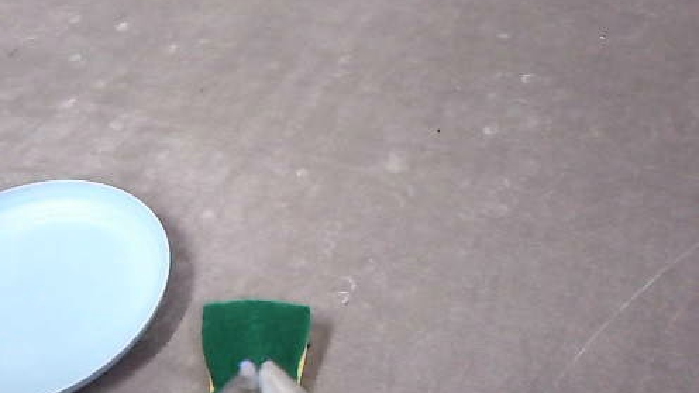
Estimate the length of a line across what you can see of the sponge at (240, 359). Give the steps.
Physical span ~ 6.0 cm
Endpoints: (204, 356), (303, 365)
Apparent span = sqrt((303 - 204)**2 + (365 - 356)**2) = 99 px
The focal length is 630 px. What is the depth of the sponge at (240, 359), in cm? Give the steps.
Distance from the camera = focal length * physical span / apparent span = 630 * 6.0 / 99 = 38.2 cm
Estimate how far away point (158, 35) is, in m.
0.681
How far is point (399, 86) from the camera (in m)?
0.579
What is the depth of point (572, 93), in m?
0.545
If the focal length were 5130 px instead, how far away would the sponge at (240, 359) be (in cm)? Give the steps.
Distance from the camera = focal length * physical span / apparent span = 5130 * 6.0 / 99 = 310.9 cm
